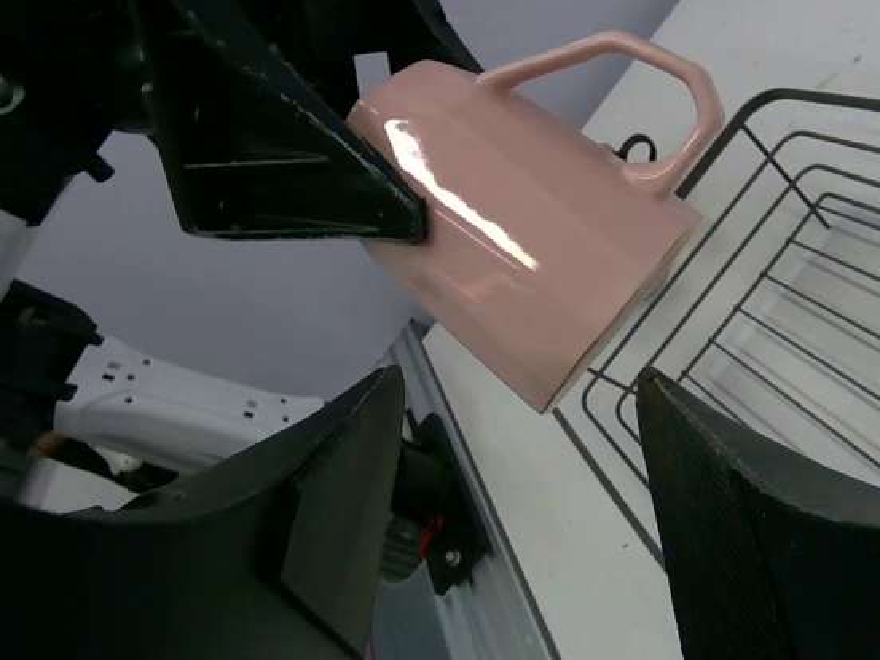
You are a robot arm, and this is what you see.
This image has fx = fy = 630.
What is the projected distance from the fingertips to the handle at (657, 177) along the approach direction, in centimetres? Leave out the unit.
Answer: 6.2
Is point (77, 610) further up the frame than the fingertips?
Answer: no
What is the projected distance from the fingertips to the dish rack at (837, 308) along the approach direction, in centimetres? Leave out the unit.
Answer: 17.1
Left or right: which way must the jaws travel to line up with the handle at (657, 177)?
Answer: right
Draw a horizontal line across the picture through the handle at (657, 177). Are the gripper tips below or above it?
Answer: below
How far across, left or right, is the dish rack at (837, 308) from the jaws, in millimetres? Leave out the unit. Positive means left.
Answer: -209
